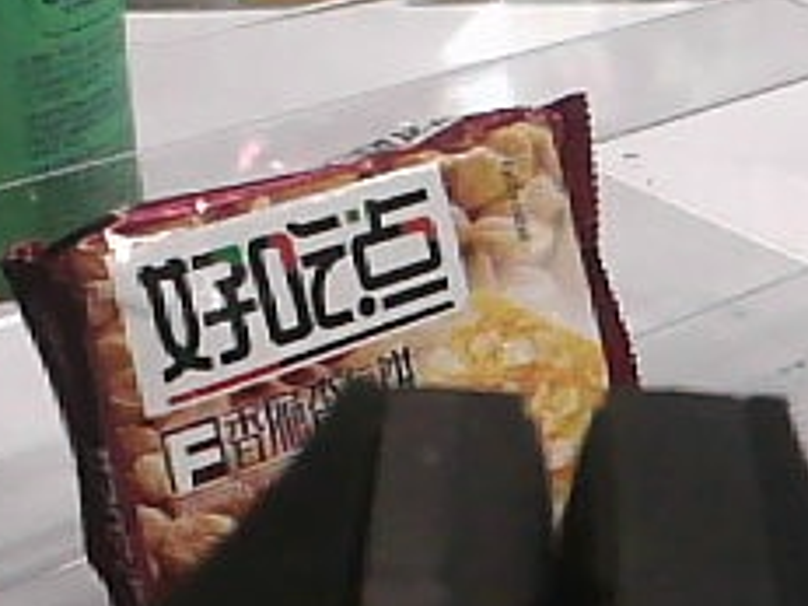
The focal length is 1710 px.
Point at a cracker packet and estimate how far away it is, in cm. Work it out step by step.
Location: (348, 359)
Endpoints: (66, 431), (608, 278)
Apparent size = sqrt((608 - 66)**2 + (431 - 278)**2) = 563 px
Physical size ~ 13.3 cm
Distance from the camera = focal length * physical size / apparent size = 1710 * 13.3 / 563 = 40.4 cm
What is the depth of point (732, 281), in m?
0.612
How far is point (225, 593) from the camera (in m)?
0.085
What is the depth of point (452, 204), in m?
0.391
